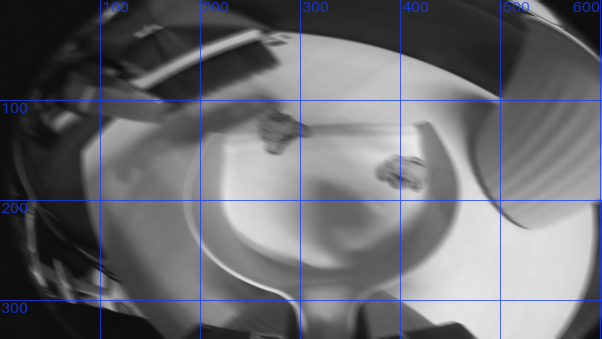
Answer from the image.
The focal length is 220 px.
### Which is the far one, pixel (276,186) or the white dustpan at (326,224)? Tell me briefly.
Probably pixel (276,186).

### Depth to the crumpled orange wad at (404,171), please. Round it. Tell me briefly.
About 14 cm from the camera.

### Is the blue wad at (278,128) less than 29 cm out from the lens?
yes

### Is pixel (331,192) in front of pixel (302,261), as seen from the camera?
no

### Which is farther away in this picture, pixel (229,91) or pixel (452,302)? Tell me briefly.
Pixel (229,91) is the farther one.

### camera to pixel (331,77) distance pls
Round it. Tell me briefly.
Somewhere near 33 cm.

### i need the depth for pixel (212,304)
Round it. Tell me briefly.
Close to 14 cm.

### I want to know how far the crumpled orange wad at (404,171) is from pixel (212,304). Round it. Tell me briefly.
21 cm or so.

